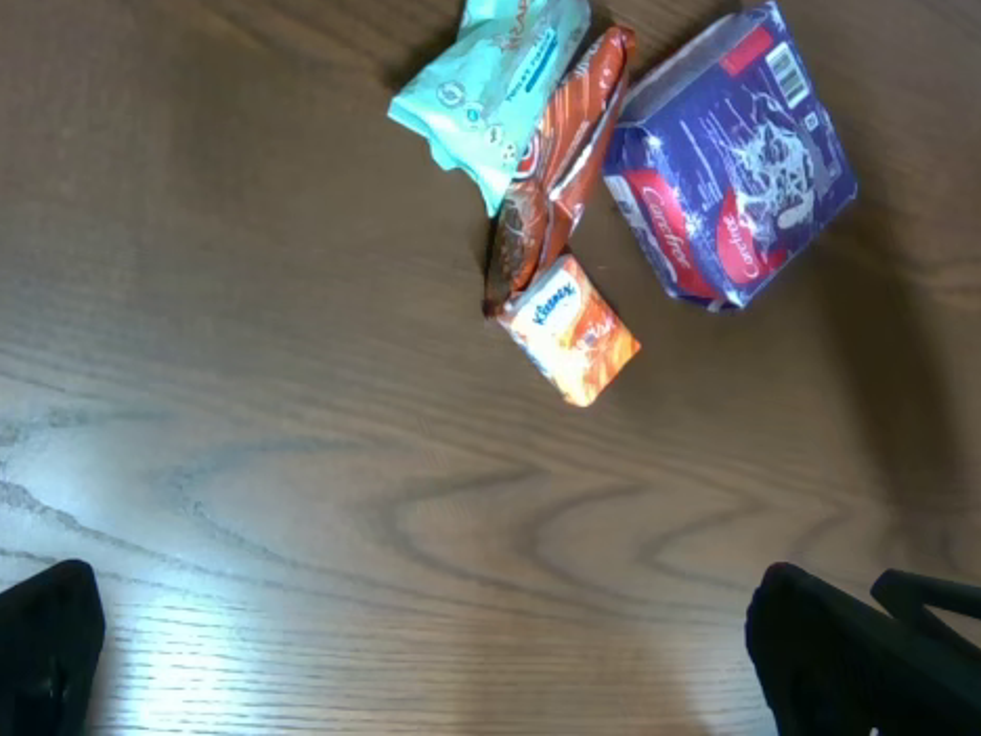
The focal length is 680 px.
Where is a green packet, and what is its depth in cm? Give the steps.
Location: (474, 97)
Edge pixels: (441, 54), (544, 106)
Span in pixels = sqrt((544 - 441)^2 + (106 - 54)^2) = 115 px
True span ≈ 5.8 cm
Distance = focal length * true span / span in pixels = 680 * 5.8 / 115 = 34.3 cm
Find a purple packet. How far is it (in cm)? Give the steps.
Location: (726, 170)
Edge pixels: (671, 57), (784, 262)
Span in pixels = sqrt((784 - 671)^2 + (262 - 57)^2) = 234 px
True span ≈ 13.3 cm
Distance = focal length * true span / span in pixels = 680 * 13.3 / 234 = 38.6 cm
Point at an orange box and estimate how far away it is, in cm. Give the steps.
Location: (558, 319)
Edge pixels: (534, 364), (605, 305)
Span in pixels = sqrt((605 - 534)^2 + (364 - 305)^2) = 92 px
True span ≈ 5.1 cm
Distance = focal length * true span / span in pixels = 680 * 5.1 / 92 = 37.7 cm
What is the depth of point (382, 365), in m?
0.372
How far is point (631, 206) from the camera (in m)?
0.389
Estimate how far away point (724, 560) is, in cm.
48.0
